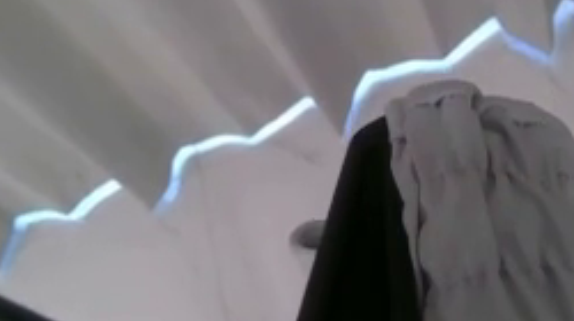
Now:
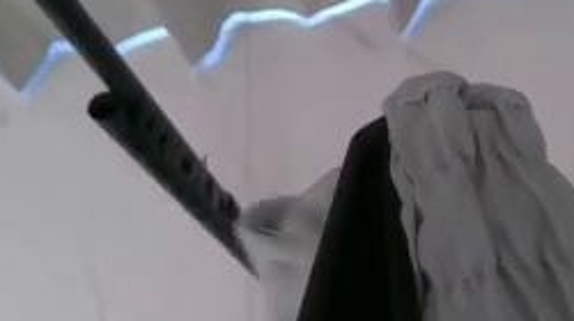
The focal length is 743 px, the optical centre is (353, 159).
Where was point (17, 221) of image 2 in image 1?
out of view
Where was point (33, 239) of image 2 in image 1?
out of view
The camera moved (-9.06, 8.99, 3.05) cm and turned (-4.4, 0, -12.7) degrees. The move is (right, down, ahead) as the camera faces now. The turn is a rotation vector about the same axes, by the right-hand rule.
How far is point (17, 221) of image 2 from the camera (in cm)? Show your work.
In image 1: out of view, so can't triangulate
Depth by eye ≈ 137.5 cm
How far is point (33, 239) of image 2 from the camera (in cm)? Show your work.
In image 1: out of view, so can't triangulate
Depth by eye ≈ 135.2 cm
